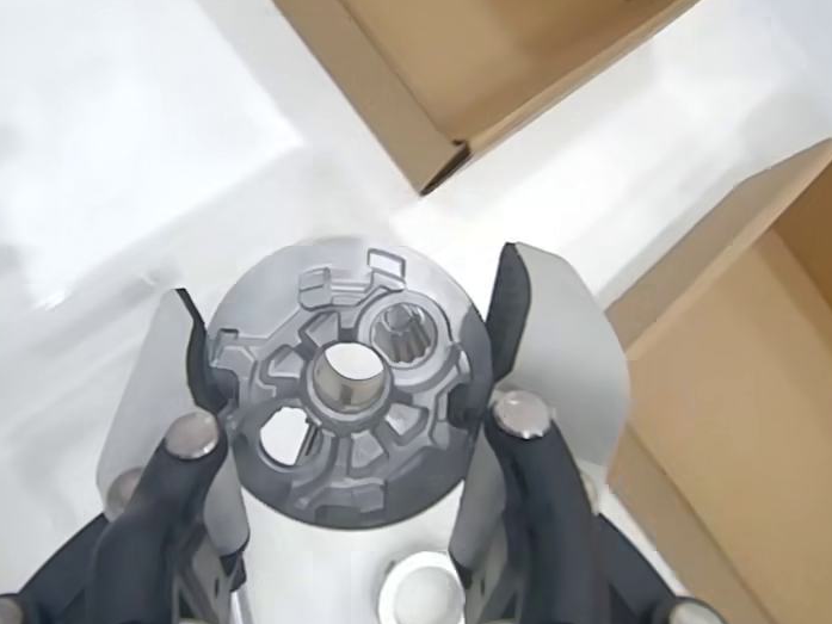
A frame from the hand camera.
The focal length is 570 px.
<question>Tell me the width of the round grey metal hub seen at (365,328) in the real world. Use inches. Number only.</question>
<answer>1.9</answer>
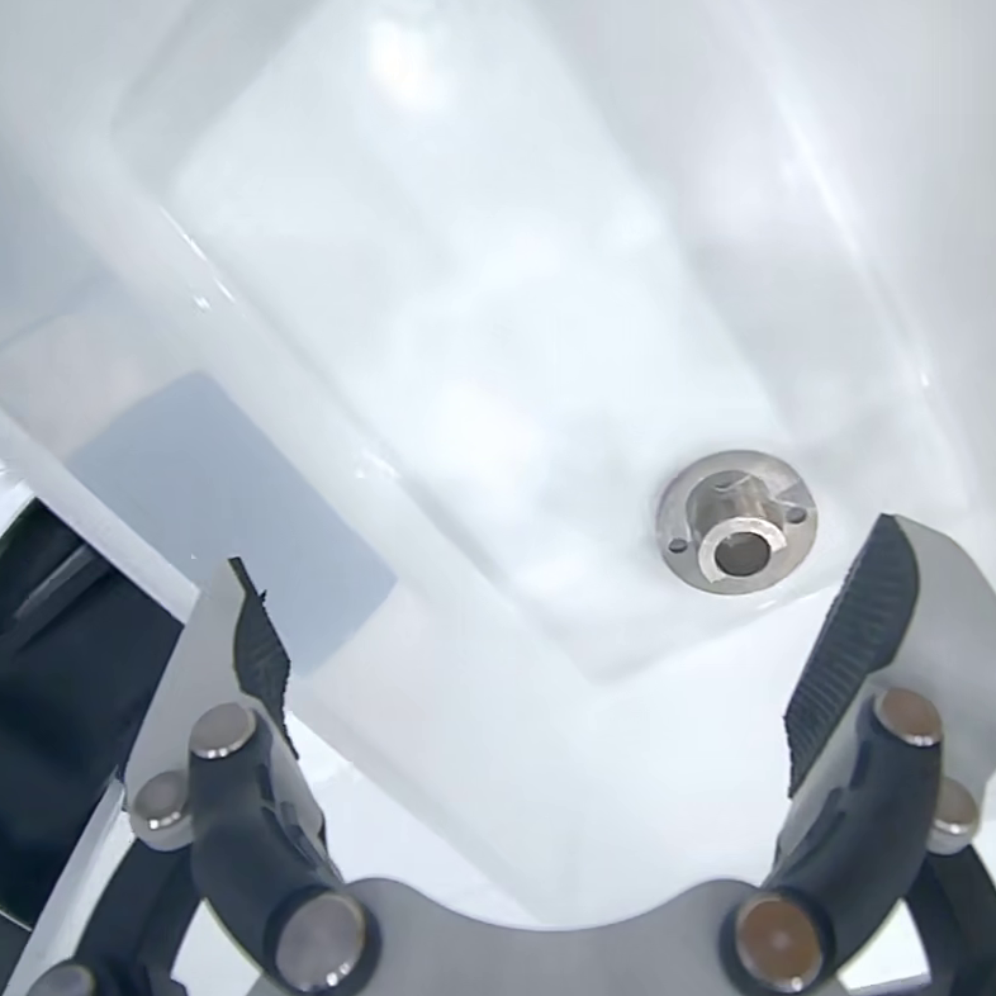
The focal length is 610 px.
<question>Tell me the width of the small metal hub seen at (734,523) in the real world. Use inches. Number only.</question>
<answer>2.2</answer>
